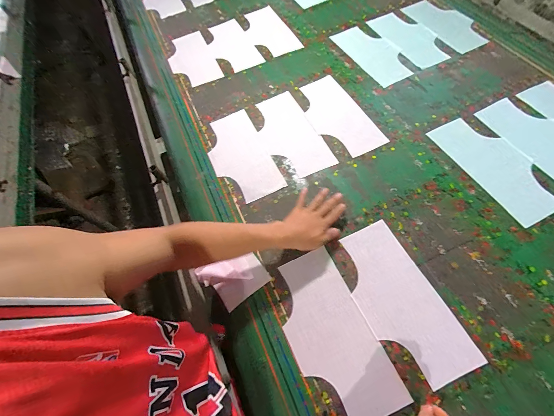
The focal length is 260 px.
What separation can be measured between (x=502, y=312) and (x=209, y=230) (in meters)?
0.574

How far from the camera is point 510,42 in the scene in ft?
2.738

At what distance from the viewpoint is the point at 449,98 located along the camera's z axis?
0.746 m

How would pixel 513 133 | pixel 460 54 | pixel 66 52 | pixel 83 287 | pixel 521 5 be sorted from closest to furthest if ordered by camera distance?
pixel 83 287 < pixel 513 133 < pixel 460 54 < pixel 66 52 < pixel 521 5

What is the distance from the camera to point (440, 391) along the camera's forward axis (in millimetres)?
446

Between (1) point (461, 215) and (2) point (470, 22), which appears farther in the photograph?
(2) point (470, 22)

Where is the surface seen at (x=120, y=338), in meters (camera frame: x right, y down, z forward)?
(-0.148, 0.124, 0.245)

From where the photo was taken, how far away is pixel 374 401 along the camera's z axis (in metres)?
0.450

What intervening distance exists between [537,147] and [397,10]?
0.710 metres

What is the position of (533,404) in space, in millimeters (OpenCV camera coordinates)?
(427, 327, 430)

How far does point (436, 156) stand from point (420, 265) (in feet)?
0.980

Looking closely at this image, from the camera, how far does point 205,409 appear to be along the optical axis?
36.3 cm

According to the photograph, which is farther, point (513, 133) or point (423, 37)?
point (423, 37)

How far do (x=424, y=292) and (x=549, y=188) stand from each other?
0.404m

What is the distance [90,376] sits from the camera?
202 mm

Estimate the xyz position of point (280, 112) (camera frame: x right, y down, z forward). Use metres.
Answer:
(0.011, -0.282, 0.760)

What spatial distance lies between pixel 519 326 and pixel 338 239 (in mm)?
359

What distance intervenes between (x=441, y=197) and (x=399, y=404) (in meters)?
0.438

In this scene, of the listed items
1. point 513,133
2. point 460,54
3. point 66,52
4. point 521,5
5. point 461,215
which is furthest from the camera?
point 521,5

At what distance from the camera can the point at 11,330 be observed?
0.179m

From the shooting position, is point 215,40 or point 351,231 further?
point 215,40

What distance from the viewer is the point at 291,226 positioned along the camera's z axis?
53.1cm

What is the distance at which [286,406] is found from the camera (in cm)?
45.9
